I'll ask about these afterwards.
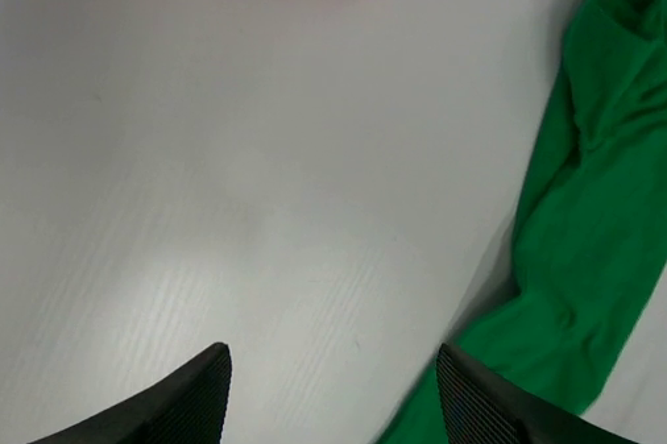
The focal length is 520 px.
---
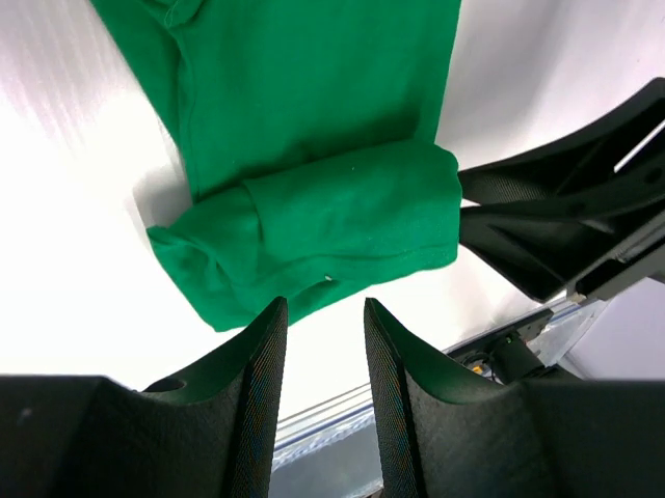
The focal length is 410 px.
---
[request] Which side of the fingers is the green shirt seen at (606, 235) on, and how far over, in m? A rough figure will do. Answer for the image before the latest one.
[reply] That's 0.20 meters to the right.
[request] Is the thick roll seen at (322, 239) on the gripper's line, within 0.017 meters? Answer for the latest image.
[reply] no
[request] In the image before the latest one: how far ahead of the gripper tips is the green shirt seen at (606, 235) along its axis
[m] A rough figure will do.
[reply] Approximately 0.19 meters.
